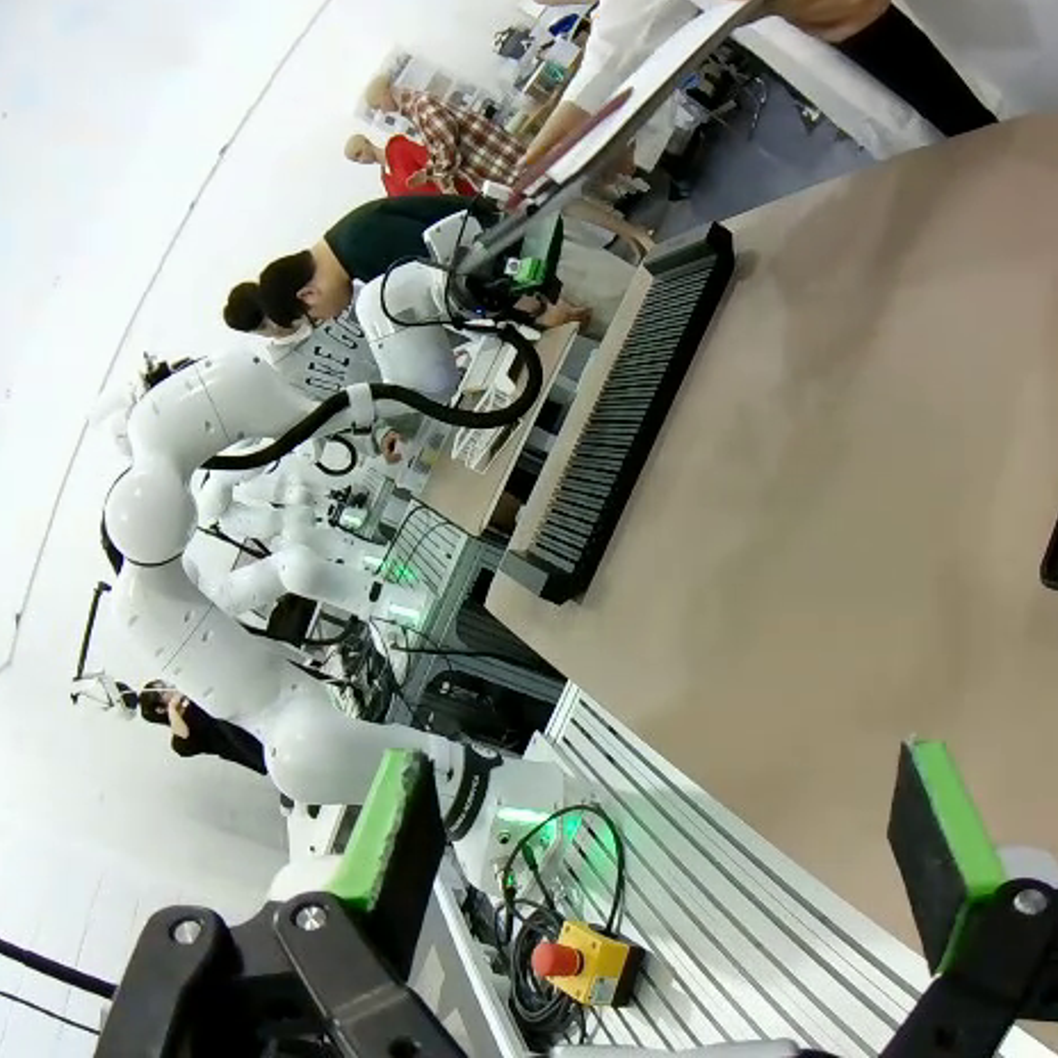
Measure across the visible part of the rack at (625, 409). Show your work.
Physical span ≈ 47.3 cm
Edges: (538, 593), (711, 226)
Span in the image = √((711 − 538)² + (593 − 226)²) = 406 px
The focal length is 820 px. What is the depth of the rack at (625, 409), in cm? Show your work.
Depth = focal length × physical span / span in the image = 820 × 47.3 / 406 = 95.5 cm
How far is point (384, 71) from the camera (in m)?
4.665
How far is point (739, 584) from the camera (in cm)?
66.3
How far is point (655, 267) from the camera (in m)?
1.066
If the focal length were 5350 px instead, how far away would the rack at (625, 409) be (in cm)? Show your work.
Depth = focal length × physical span / span in the image = 5350 × 47.3 / 406 = 623.3 cm
